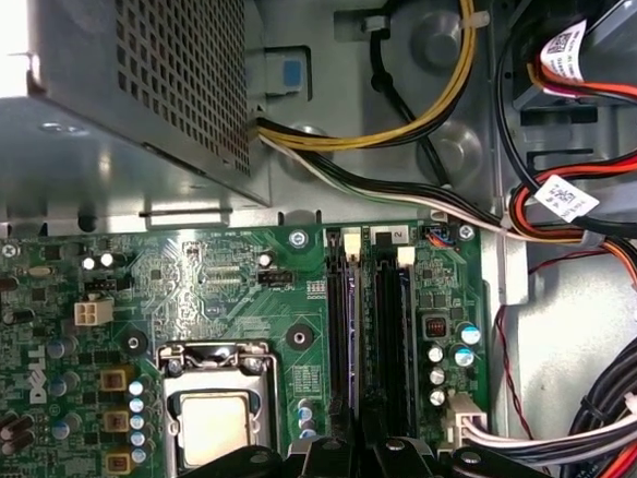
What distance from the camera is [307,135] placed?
0.172 m

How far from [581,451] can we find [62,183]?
0.561ft

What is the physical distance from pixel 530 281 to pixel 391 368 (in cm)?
7.9

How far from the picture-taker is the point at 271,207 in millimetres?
200

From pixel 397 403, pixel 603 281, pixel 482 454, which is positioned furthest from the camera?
pixel 603 281

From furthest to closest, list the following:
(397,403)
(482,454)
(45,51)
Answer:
(397,403) > (482,454) > (45,51)

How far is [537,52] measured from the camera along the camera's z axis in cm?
14.0

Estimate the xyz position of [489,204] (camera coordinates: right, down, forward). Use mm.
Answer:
(76, -15, 191)

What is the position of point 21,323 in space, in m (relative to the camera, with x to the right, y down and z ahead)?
(-0.136, 0.039, 0.198)

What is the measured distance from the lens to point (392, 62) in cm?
19.9

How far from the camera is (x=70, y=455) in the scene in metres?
0.195

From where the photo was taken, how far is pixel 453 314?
183 millimetres

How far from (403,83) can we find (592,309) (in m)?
0.136

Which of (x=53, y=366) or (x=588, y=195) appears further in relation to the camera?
(x=53, y=366)

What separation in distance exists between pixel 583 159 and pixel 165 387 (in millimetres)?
208

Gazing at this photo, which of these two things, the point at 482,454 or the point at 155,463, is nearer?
the point at 482,454

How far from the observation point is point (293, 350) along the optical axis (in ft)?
0.621

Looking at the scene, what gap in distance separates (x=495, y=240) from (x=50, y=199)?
174 millimetres

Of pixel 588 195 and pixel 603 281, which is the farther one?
pixel 603 281

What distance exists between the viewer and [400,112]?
196 mm

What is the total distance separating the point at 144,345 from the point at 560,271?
0.630ft

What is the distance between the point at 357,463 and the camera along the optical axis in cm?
11.4

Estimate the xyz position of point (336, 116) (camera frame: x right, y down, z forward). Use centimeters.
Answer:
(0.8, -5.7, 20.1)
